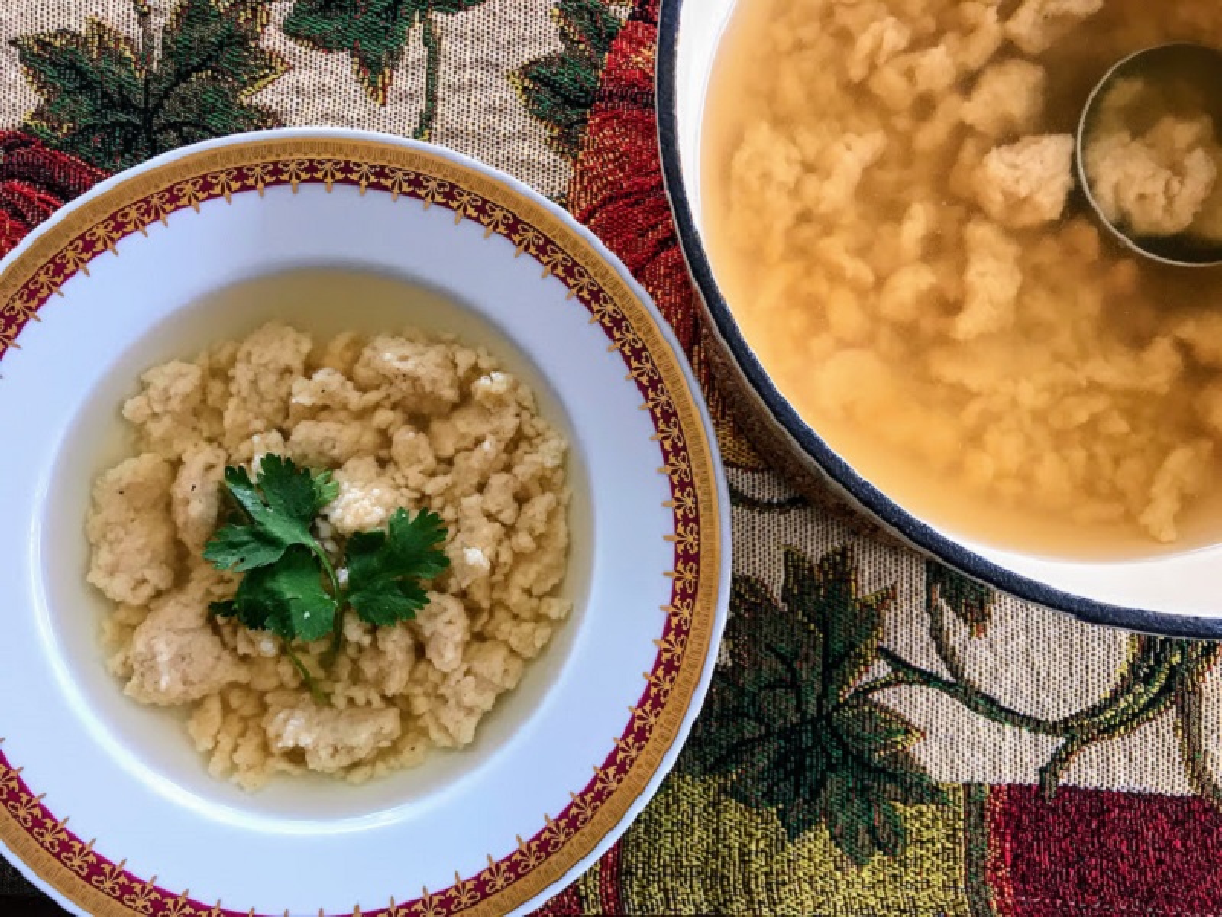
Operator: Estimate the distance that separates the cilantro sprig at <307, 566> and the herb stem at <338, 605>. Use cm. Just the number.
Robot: 1.5
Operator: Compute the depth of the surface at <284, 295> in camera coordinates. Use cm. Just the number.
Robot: 49.5
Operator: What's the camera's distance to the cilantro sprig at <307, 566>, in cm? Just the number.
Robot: 47.6
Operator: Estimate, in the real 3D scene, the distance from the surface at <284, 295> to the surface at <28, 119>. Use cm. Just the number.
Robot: 10.9
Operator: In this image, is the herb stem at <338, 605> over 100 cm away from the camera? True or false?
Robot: false
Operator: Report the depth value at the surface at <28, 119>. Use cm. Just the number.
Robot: 52.1
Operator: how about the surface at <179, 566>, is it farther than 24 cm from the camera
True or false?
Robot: true
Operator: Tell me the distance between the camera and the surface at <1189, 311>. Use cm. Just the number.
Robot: 48.6
